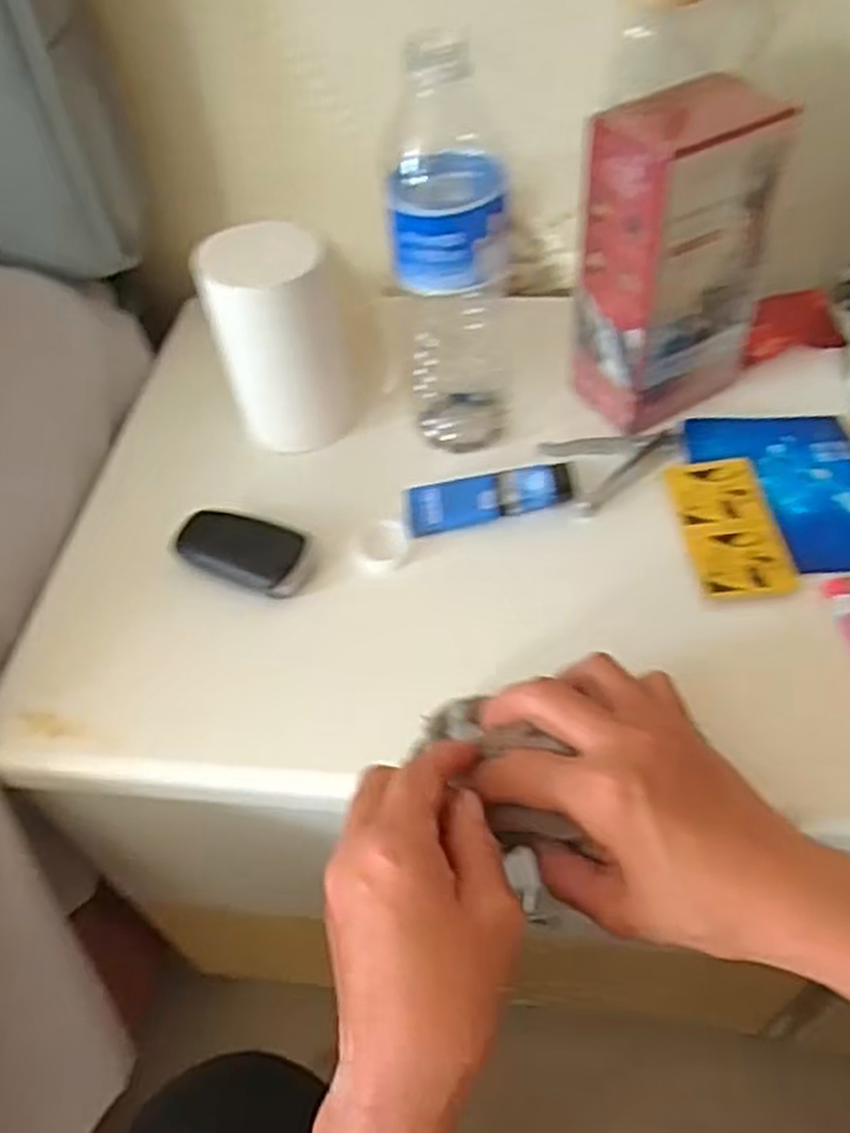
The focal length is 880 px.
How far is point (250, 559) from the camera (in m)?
0.49
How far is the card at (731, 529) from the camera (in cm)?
48.7
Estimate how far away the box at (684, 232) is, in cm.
49.9
